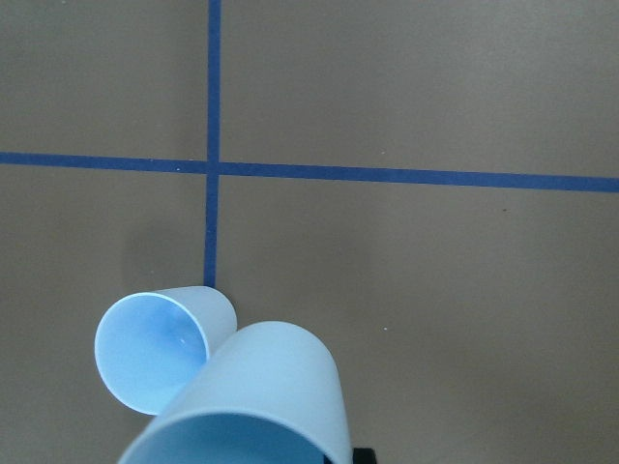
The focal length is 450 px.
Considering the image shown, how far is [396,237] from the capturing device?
32.7cm

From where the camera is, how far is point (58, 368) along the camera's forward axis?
0.382 m

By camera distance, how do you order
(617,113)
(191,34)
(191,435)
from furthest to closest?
(191,34), (617,113), (191,435)

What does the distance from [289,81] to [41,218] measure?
0.238 metres

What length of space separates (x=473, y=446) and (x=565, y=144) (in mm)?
225

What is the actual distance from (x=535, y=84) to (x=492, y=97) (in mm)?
29

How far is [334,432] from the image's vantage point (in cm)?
12.8

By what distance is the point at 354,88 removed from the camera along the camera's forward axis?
326mm

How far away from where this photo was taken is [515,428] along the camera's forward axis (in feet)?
1.055

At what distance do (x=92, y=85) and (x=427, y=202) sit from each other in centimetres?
28.1

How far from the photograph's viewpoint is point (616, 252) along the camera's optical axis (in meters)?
0.303

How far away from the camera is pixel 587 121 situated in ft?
0.986

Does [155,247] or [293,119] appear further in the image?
[155,247]

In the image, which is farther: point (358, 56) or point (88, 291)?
point (88, 291)

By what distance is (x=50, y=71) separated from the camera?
0.365 metres

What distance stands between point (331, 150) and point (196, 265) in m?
0.139

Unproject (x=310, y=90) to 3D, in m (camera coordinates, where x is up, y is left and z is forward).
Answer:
(0.104, -0.001, 0.331)

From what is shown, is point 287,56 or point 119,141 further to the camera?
point 119,141

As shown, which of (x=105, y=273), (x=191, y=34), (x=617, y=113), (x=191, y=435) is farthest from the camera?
(x=105, y=273)

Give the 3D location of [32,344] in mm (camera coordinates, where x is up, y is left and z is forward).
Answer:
(-99, 240, 385)

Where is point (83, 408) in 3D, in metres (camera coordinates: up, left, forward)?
(-0.152, 0.193, 0.380)

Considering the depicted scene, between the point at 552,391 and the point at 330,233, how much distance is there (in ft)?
0.637

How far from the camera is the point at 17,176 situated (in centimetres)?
37.7
